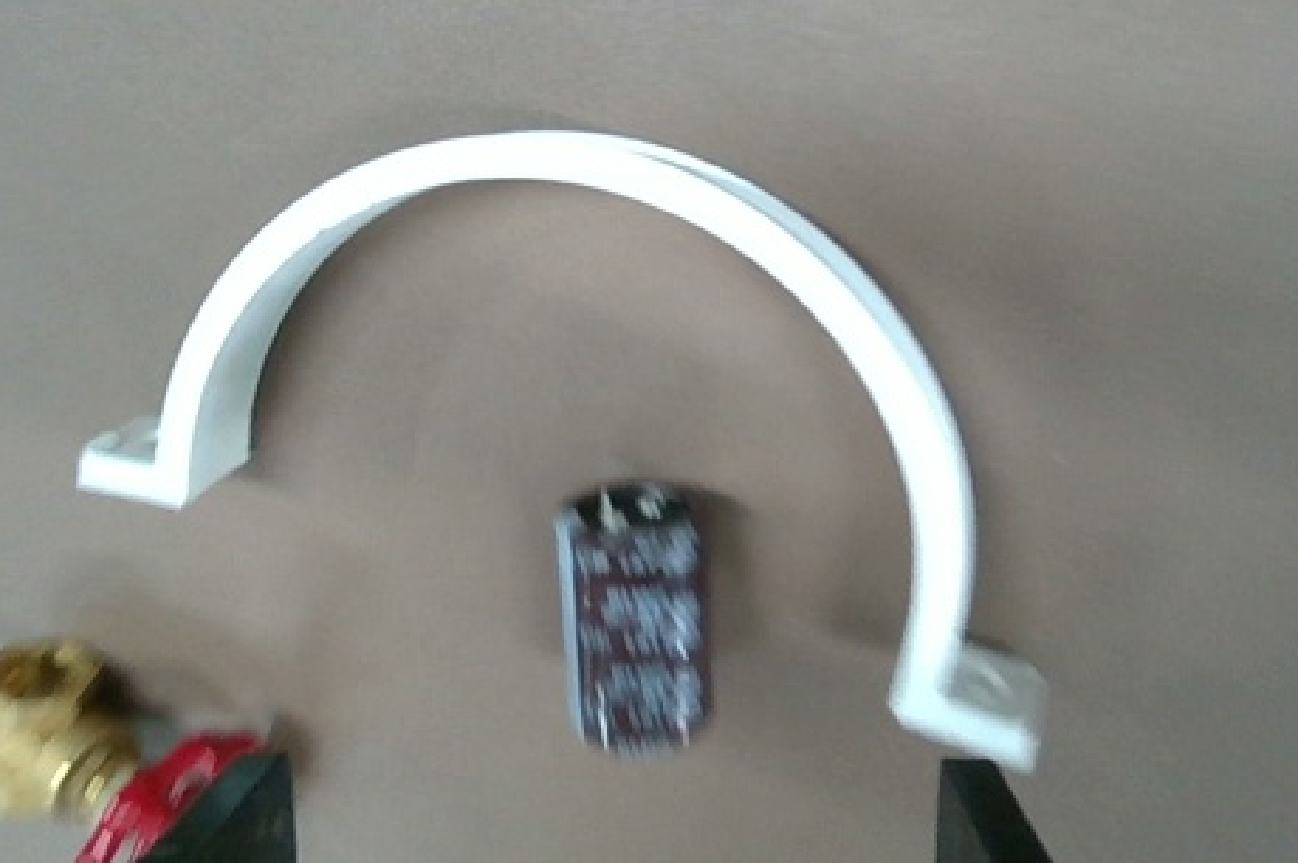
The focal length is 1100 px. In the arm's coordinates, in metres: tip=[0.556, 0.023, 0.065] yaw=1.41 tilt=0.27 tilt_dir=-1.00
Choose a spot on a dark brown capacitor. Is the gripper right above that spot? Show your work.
Dark brown capacitor: at (627, 540)
Where the gripper would land: (678, 666)
Offset right in the image ≈ -0.009 m
Offset up in the image ≈ 0.025 m
Image right, in the arm's axes = (cos(yaw), sin(yaw)) = (cos(1.41), sin(1.41)) = (0.160, 0.987)
Image up, in the arm's axes = (-sin(yaw), cos(yaw)) = (-0.987, 0.160)
Move = offset right × image right + offset up × image up = -0.009 × (0.160, 0.987) + 0.025 × (-0.987, 0.160) = (-0.026, -0.005) m
Target = tip + move = (0.556, 0.023) + (-0.026, -0.005) = (0.530, 0.018) m
Distance to move = √((-0.026)² + (-0.005)²) = 0.026 m
Lined up (within 0.02 m)? 0.026 ≥ 0.02, so no
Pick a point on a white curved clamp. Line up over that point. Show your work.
White curved clamp: at (972, 700)
Where the gripper would land: (678, 666)
Offset right in the image ≈ 0.054 m
Offset up in the image ≈ -0.004 m
Image right, in the arm's axes = (cos(yaw), sin(yaw)) = (cos(1.41), sin(1.41)) = (0.160, 0.987)
Image up, in the arm's axes = (-sin(yaw), cos(yaw)) = (-0.987, 0.160)
Move = offset right × image right + offset up × image up = 0.054 × (0.160, 0.987) + (-0.004) × (-0.987, 0.160) = (0.013, 0.053) m
Target = tip + move = (0.556, 0.023) + (0.013, 0.053) = (0.569, 0.076) m
Distance to move = √(0.013² + 0.053²) = 0.055 m
Lined up before the move (within 0.02 m)? 0.055 ≥ 0.02, so no
